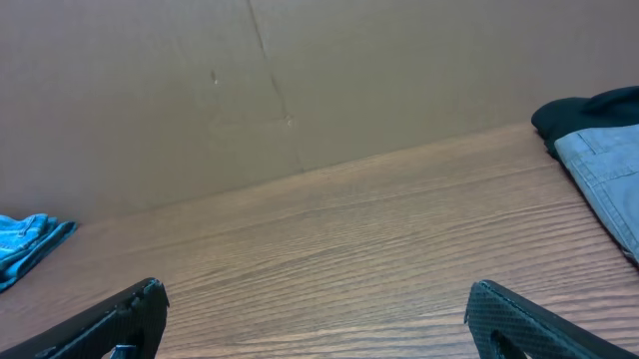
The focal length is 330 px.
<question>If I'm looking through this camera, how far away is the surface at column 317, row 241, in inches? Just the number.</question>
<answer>17.1</answer>
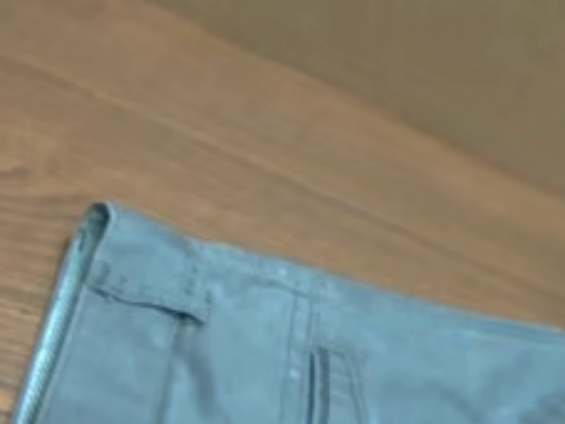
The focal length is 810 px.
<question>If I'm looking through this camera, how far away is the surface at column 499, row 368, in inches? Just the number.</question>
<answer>15.9</answer>
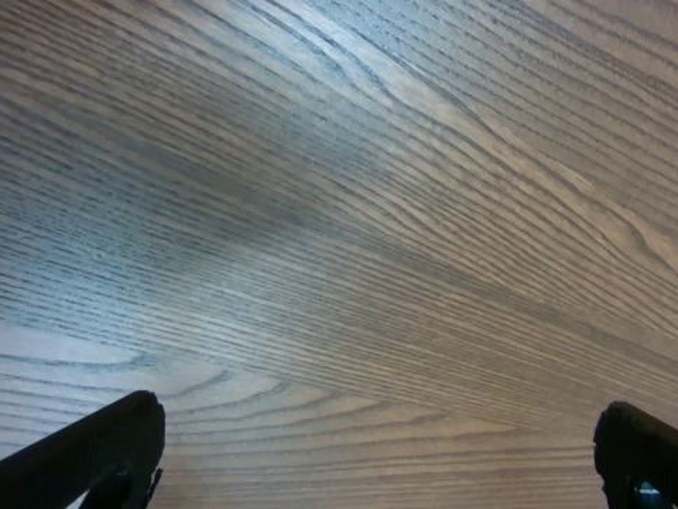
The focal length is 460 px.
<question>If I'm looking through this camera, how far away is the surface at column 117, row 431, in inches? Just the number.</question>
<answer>3.3</answer>
